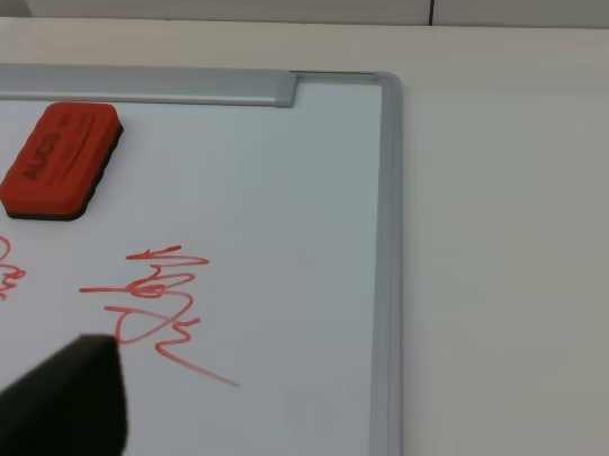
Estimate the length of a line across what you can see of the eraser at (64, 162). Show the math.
Physical size ≈ 6.2 cm
Opposite edges: (26, 143), (99, 180)
Size in pixels = sqrt((99 - 26)^2 + (180 - 143)^2) = 82 px
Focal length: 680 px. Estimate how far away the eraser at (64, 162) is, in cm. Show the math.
Depth = focal length * physical size / size in pixels = 680 * 6.2 / 82 = 51.4 cm
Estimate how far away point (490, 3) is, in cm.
64.0
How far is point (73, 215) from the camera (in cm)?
48.1
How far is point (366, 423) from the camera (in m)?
0.379
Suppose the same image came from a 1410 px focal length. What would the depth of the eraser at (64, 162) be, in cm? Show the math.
Depth = focal length * physical size / size in pixels = 1410 * 6.2 / 82 = 106.6 cm
